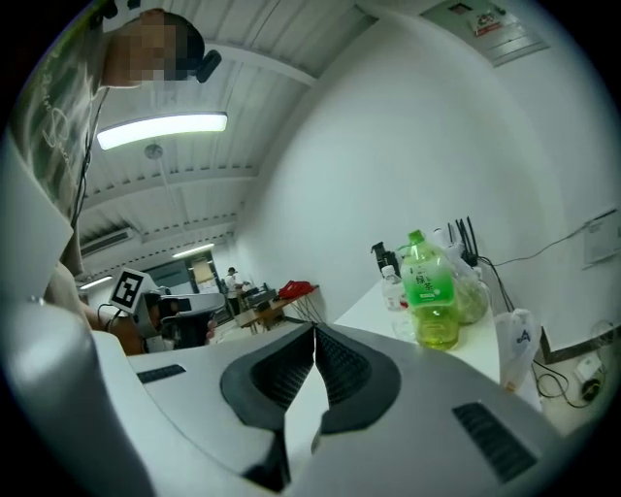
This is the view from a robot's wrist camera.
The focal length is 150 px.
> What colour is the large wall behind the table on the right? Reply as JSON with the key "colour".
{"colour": "white"}
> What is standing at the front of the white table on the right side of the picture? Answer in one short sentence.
It is a plastic bottle with a green cap and label.
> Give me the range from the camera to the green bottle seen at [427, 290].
0.25 m.
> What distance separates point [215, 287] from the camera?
4.24 m.
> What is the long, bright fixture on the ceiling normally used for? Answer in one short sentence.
It is used to light up the room.
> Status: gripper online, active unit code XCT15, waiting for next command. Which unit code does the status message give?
The unit code is XCT15.
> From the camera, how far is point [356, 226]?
1.18 m.
